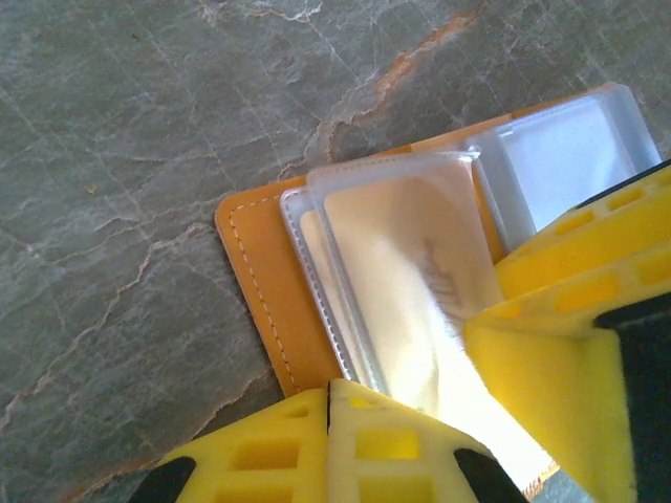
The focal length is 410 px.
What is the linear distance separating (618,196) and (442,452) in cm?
8.3

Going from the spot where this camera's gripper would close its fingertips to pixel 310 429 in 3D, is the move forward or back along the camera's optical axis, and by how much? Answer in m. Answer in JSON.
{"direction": "back", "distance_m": 0.023}

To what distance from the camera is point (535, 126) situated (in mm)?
140

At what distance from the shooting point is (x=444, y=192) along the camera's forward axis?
0.115m

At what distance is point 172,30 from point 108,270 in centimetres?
6.0

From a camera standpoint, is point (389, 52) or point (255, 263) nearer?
point (255, 263)

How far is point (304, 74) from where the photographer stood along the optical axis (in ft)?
0.367

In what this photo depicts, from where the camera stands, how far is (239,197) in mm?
99

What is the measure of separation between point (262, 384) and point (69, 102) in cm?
7.5

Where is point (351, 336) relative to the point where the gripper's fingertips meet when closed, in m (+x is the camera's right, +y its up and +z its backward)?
(0.004, 0.014, -0.005)

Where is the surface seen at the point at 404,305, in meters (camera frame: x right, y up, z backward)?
(0.019, -0.013, -0.104)

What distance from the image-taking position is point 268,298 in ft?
0.317

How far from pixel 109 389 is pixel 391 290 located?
6.6 cm

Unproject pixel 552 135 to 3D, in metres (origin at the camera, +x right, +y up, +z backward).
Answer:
(0.077, 0.041, -0.143)

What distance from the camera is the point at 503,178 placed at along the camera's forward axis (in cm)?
13.0

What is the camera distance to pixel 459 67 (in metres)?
0.135

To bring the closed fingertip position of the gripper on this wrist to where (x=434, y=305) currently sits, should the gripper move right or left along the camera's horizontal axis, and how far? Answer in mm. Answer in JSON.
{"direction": "right", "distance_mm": 26}

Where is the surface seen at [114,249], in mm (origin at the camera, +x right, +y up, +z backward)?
(-46, 1, -87)

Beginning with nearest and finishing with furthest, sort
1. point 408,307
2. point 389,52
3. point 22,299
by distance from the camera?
1. point 22,299
2. point 408,307
3. point 389,52

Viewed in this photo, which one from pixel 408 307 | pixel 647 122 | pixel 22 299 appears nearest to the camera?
pixel 22 299

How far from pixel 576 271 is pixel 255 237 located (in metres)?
0.079

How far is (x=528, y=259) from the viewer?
10.6 cm

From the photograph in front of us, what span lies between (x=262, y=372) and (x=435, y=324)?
0.045 m

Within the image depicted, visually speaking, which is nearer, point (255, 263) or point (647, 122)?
point (255, 263)

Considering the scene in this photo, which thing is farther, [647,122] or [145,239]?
[647,122]

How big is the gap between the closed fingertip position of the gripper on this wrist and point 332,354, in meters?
0.011

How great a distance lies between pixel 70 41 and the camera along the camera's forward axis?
0.091 m
